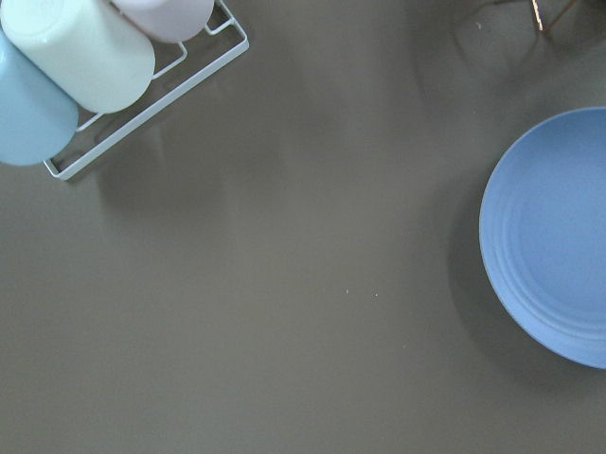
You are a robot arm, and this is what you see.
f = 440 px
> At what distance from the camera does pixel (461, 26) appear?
approximately 17in
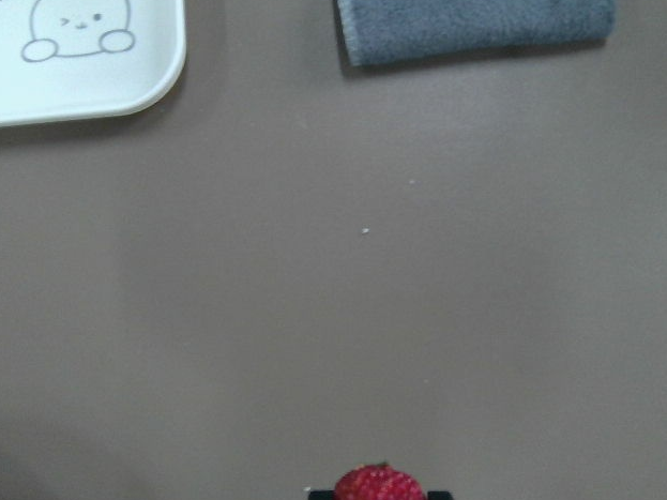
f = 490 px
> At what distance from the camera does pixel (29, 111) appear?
approximately 9in
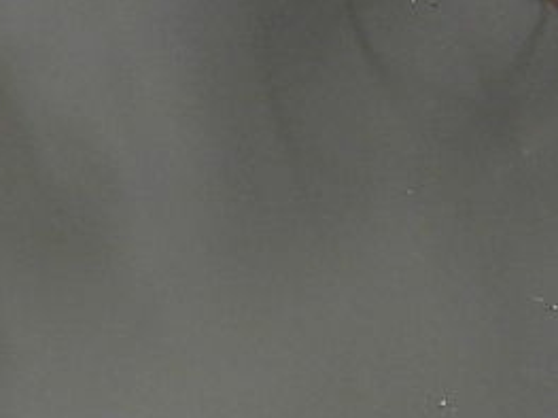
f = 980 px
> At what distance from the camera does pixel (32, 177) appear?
approximately 17in
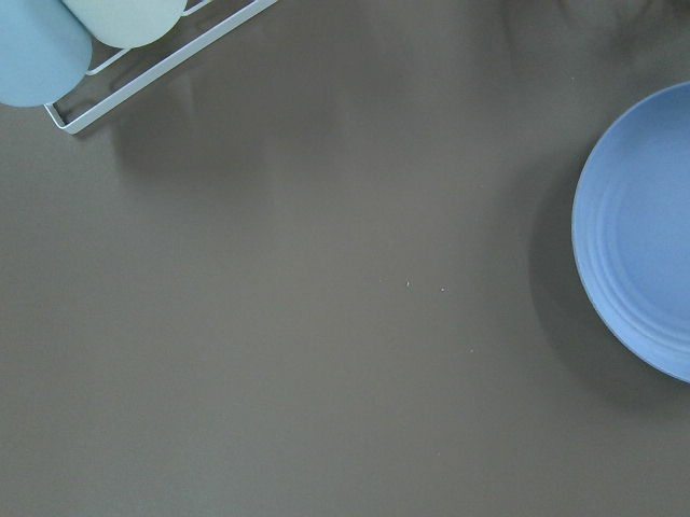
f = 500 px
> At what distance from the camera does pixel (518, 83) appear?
approximately 16in
